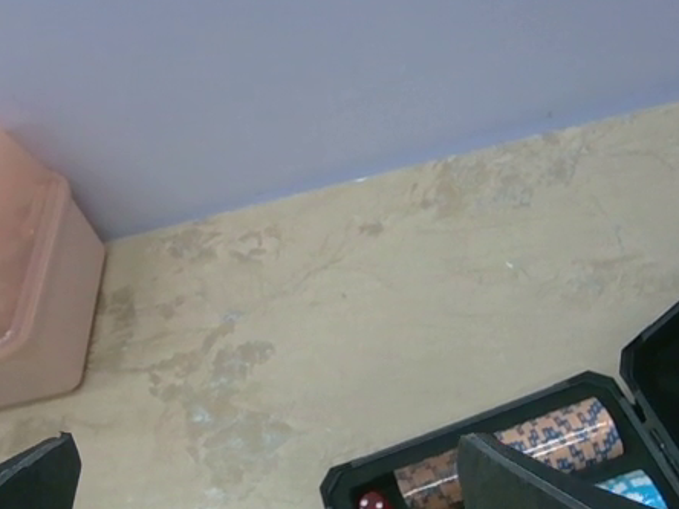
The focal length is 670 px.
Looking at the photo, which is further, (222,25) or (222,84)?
(222,84)

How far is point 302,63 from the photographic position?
23.39 inches

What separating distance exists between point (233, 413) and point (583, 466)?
288 millimetres

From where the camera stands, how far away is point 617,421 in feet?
1.404

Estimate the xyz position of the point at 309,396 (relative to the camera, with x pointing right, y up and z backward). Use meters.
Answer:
(-0.026, -0.121, -0.560)

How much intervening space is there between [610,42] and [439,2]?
158mm

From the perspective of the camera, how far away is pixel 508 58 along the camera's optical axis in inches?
23.80

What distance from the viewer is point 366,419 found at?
534mm

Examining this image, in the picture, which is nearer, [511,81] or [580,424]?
[580,424]

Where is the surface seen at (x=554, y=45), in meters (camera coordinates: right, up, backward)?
(0.183, 0.180, -0.597)

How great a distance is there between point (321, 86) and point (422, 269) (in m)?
0.190

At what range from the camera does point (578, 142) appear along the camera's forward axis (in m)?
0.640

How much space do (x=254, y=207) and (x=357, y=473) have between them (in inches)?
13.56

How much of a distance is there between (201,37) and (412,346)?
318mm

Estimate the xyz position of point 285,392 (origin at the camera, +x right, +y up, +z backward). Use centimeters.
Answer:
(-4.8, -11.9, -56.9)

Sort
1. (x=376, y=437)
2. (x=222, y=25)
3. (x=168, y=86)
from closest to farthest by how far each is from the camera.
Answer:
(x=376, y=437), (x=222, y=25), (x=168, y=86)

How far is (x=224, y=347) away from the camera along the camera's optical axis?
2.023 ft

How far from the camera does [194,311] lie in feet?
2.141

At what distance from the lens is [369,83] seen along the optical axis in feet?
2.015

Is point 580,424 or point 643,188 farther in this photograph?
point 643,188

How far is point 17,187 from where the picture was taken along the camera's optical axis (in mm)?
591

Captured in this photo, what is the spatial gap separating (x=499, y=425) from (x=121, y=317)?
0.410 meters

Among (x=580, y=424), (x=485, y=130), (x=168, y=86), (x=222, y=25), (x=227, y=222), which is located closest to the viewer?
(x=580, y=424)
